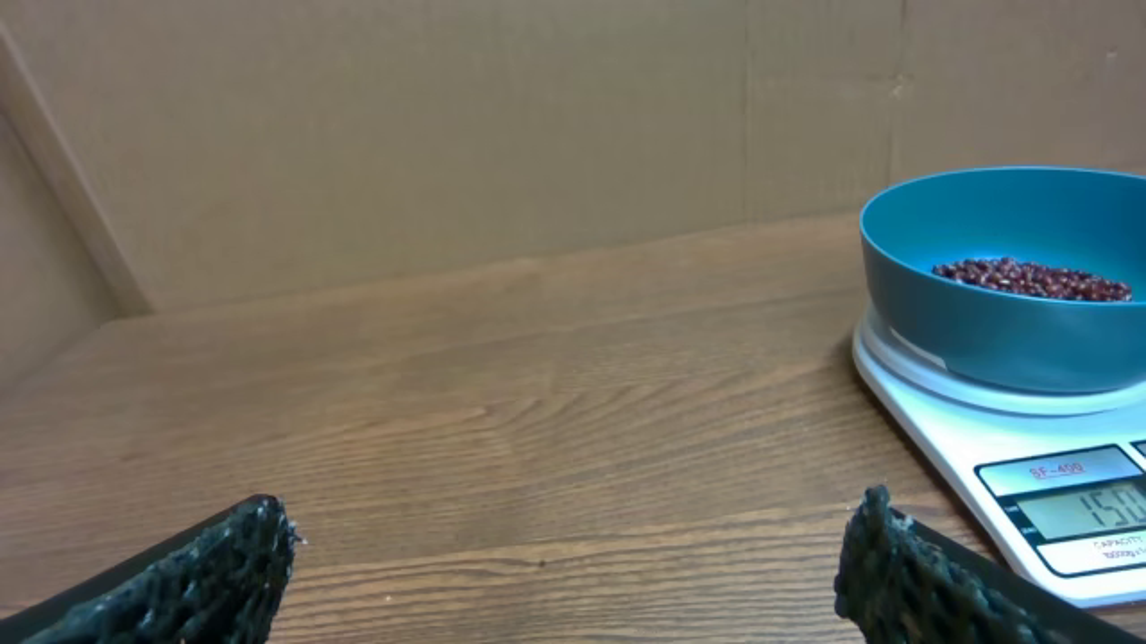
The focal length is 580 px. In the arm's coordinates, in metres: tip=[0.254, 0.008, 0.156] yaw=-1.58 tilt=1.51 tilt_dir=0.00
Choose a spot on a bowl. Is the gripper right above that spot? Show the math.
Bowl: pixel (1003, 274)
Going straight down, the gripper lands: below the image
Gap right in the image ≈ 0.243 m
Gap up in the image ≈ 0.247 m
Image right, in the arm's axes = (cos(yaw), sin(yaw)) = (cos(-1.58), sin(-1.58)) = (-0.009, -1.000)
Image up, in the arm's axes = (-sin(yaw), cos(yaw)) = (1.000, -0.009)
Move = gap right × image right + gap up × image up = 0.243 × (-0.009, -1.000) + 0.247 × (1.000, -0.009) = (0.245, -0.245) m
New position = tip + move = (0.254, 0.008) + (0.245, -0.245) = (0.499, -0.237) m
Length of the move = √(0.245² + (-0.245)²) = 0.346 m
Lined up (within 0.02 m)? 0.346 ≥ 0.02, so no
